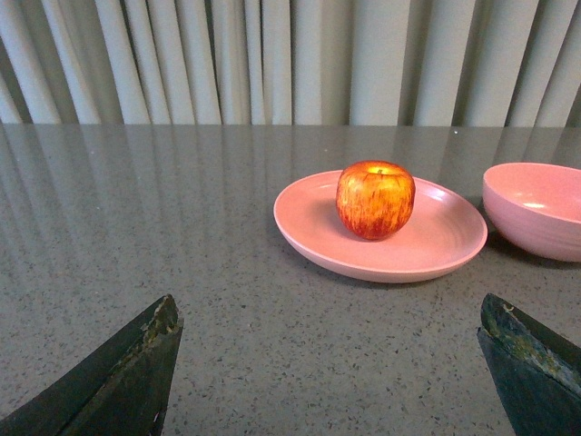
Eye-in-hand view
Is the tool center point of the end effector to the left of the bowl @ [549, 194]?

yes

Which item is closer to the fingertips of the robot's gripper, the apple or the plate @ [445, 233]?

apple

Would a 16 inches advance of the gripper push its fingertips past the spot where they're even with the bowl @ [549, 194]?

yes

